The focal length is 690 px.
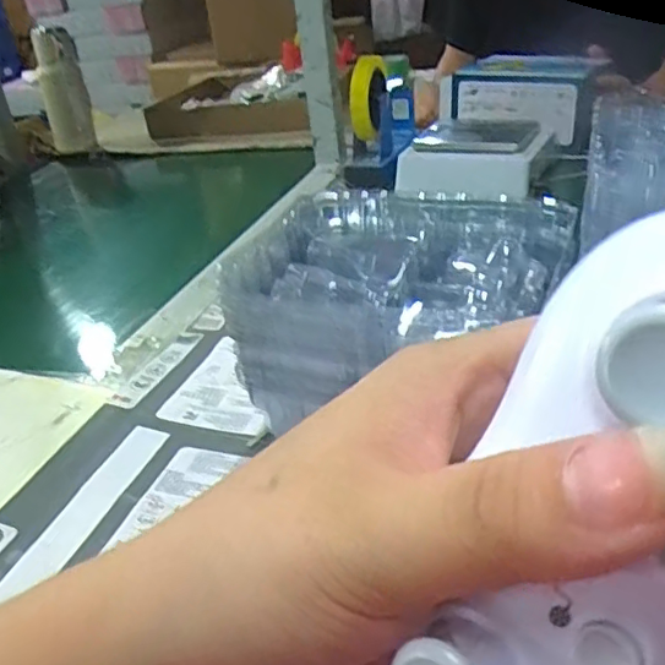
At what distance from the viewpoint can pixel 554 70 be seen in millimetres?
1064

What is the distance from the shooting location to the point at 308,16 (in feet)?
3.228

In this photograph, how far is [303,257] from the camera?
0.512 meters

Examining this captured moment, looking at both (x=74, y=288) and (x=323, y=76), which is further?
(x=74, y=288)

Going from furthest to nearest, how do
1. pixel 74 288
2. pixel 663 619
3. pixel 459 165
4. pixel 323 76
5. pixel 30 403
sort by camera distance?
1. pixel 74 288
2. pixel 323 76
3. pixel 459 165
4. pixel 30 403
5. pixel 663 619

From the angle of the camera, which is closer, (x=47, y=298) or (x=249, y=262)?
(x=249, y=262)

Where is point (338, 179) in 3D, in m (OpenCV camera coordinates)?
(0.009, -0.224, 1.018)

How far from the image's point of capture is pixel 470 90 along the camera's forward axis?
1.072m

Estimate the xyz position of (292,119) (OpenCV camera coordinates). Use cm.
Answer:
(-8.6, -45.2, 147.5)

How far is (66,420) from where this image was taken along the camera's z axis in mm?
538

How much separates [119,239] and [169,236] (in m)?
0.151

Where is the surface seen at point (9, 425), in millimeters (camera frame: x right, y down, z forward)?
(-250, 72, 533)

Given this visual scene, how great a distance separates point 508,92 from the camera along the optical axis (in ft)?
3.476

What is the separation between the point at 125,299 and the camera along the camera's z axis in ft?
4.681

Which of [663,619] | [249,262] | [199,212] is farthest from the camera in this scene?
[199,212]

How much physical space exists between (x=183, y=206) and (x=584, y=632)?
153.6cm

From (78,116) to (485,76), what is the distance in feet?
2.537

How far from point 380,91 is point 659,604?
0.958m

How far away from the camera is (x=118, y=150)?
137.8 cm

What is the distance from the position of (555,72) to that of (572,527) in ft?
3.605

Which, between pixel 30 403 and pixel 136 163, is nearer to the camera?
pixel 30 403

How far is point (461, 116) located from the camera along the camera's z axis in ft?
3.563

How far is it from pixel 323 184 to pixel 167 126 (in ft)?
1.608
